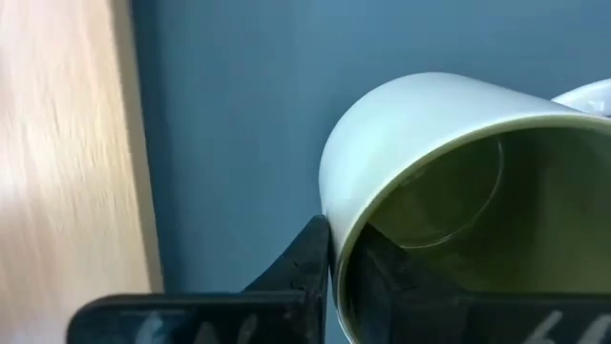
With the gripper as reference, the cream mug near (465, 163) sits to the right.
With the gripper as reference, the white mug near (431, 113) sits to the right.
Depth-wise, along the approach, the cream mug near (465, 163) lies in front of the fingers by 4 centimeters.
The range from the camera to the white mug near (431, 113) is 9 centimeters.
